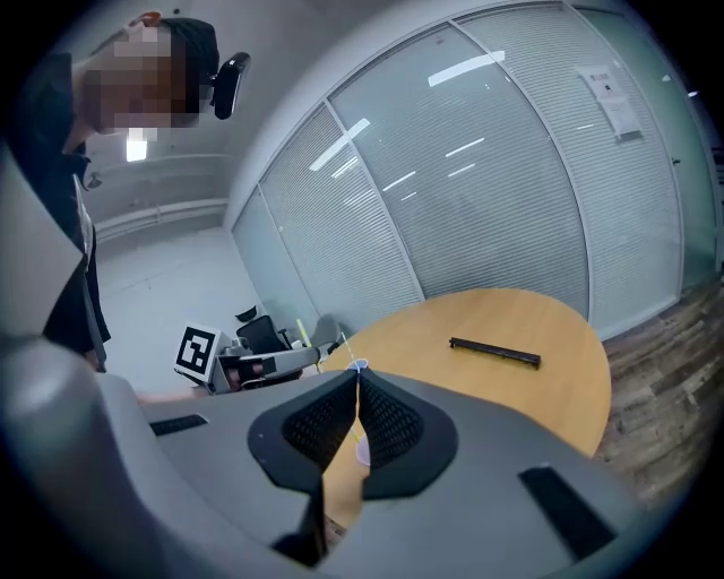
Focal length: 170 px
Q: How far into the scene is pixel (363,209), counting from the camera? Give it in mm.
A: 1128 mm or so.
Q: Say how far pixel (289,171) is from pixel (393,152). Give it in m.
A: Estimated: 0.995 m.
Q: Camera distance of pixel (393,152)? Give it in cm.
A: About 88.5 cm from the camera.
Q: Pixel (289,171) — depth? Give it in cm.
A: Somewhere near 132.5 cm.
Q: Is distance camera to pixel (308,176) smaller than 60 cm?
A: No
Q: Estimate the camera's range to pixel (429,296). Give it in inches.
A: Depth: 44.2 in.
